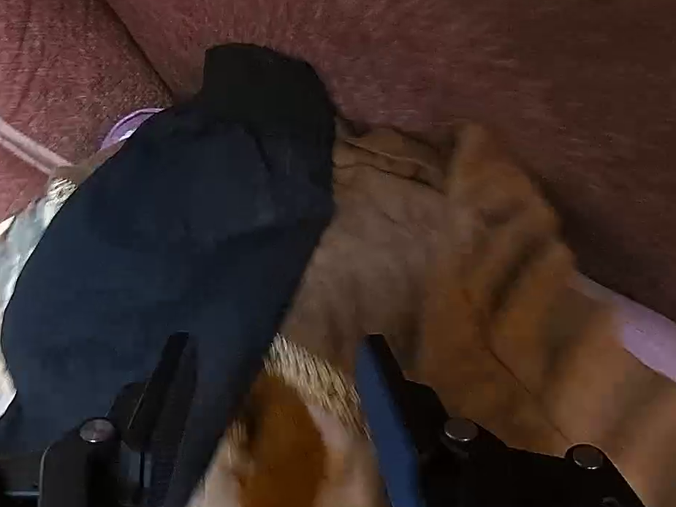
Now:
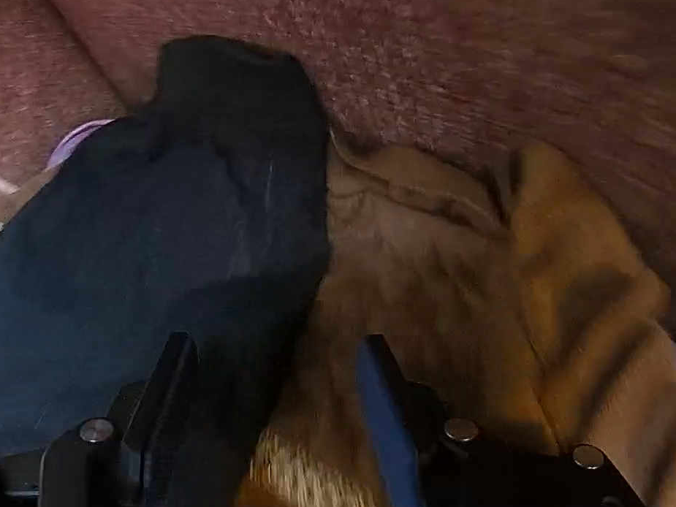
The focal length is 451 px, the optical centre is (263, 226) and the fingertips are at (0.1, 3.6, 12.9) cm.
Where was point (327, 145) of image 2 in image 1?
[334, 130]
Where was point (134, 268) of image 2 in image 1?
[181, 220]
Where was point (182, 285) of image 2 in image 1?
[215, 232]
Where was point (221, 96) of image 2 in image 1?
[253, 91]
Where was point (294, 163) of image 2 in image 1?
[309, 142]
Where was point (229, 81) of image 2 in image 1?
[260, 80]
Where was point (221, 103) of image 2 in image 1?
[254, 97]
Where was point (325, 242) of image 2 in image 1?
[330, 201]
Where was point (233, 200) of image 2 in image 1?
[261, 165]
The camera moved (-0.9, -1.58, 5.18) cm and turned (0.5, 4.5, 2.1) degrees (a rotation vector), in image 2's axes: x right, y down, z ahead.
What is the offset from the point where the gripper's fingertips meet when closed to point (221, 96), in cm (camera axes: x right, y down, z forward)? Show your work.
In image 1: (253, 91)
Lens distortion: small
Without the rotation = (253, 91) rotated by (-0.5, -4.5, -2.1) degrees = (213, 96)
Shift in x = 213 - 221 = -8 px, too small to triangulate
Depth ~ 17.2 cm
Right of the camera ~ -1.7 cm
Down from the camera ~ -5.2 cm
From the fingertips = (right, down, depth) - fingertips = (-1.7, -5.2, 17.2) - (0.1, 3.6, 12.9) = (-1.8, -8.8, 4.3) cm
Between the fingers? no
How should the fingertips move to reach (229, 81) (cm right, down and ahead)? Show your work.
In image 1: (260, 80)
Lens distortion: too large to triangulate
Depth ~ 17.0 cm
Right of the camera ~ -1.4 cm
Down from the camera ~ -5.7 cm
From the fingertips = (right, down, depth) - fingertips = (-1.4, -5.7, 17.0) - (0.1, 3.6, 12.9) = (-1.5, -9.3, 4.1) cm
Between the fingers? no
